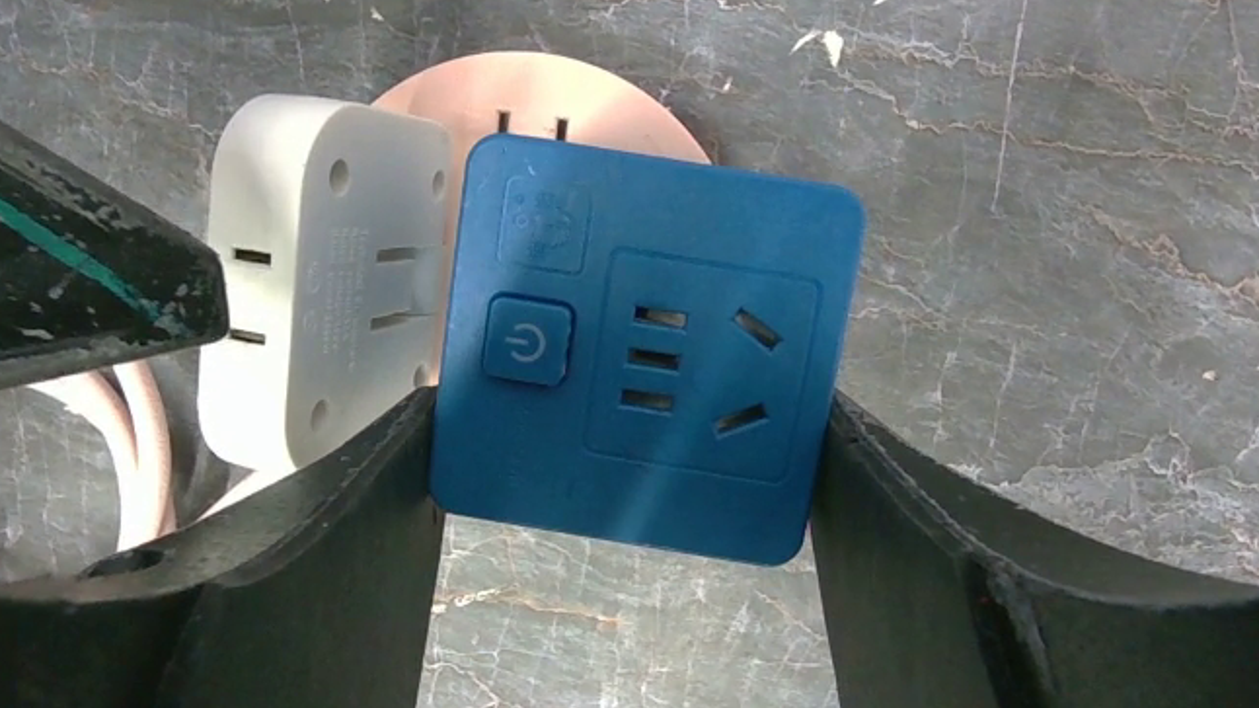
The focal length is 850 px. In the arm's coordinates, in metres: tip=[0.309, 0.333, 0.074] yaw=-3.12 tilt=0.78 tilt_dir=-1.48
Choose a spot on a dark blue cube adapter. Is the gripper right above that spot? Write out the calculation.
Dark blue cube adapter: at (655, 272)
Going straight down, the gripper lands at: (627, 403)
Error right in the picture ≈ 0.006 m
Error up in the picture ≈ 0.026 m
Picture right, in the arm's axes = (cos(yaw), sin(yaw)) = (cos(-3.12), sin(-3.12)) = (-1.000, -0.022)
Picture up, in the arm's axes = (-sin(yaw), cos(yaw)) = (0.022, -1.000)
Move = error right × picture right + error up × picture up = 0.006 × (-1.000, -0.022) + 0.026 × (0.022, -1.000) = (-0.005, -0.026) m
Target = tip + move = (0.309, 0.333) + (-0.005, -0.026) = (0.304, 0.307) m
Distance to move = √((-0.005)² + (-0.026)²) = 0.026 m
Lined up (within 0.02 m)? 0.026 ≥ 0.02, so no
